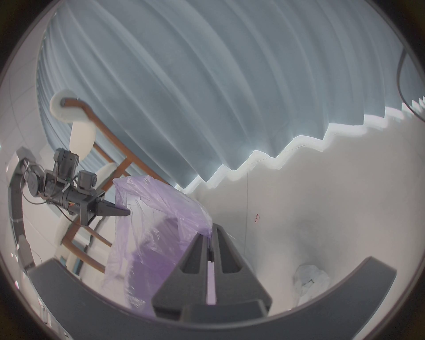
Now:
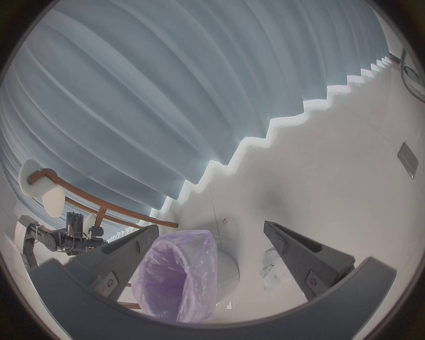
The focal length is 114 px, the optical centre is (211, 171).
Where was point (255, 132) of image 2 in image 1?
[313, 131]
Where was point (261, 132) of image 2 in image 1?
[319, 132]
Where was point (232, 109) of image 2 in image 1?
[295, 98]
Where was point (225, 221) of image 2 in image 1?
[258, 217]
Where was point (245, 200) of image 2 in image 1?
[288, 199]
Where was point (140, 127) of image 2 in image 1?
[196, 89]
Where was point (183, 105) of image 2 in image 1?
[249, 77]
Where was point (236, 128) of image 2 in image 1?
[293, 121]
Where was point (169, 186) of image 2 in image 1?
[204, 165]
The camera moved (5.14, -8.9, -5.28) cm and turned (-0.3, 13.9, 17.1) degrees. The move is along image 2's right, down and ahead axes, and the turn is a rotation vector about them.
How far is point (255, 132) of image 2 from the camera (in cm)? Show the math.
Match in image 1: (313, 131)
Lens distortion: too large to triangulate
Depth by eye: about 50.1 cm
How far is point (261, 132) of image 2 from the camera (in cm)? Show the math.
Match in image 1: (319, 132)
Lens distortion: too large to triangulate
Depth by eye: about 48.5 cm
